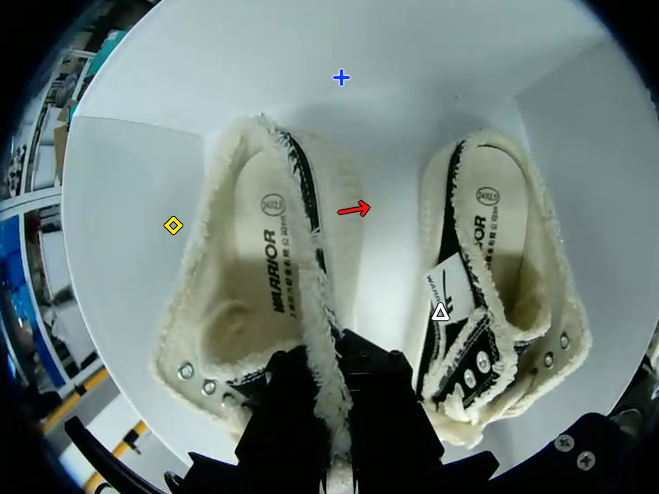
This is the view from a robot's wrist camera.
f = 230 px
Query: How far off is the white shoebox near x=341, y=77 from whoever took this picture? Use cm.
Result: 12.3 centimeters
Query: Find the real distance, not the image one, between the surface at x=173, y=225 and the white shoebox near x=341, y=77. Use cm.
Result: 16.2 centimeters
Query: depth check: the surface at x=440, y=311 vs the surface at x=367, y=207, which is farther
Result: the surface at x=367, y=207
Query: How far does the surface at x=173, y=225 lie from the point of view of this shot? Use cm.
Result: 14.0 centimeters
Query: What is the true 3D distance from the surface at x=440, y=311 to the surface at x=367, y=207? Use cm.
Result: 8.6 centimeters
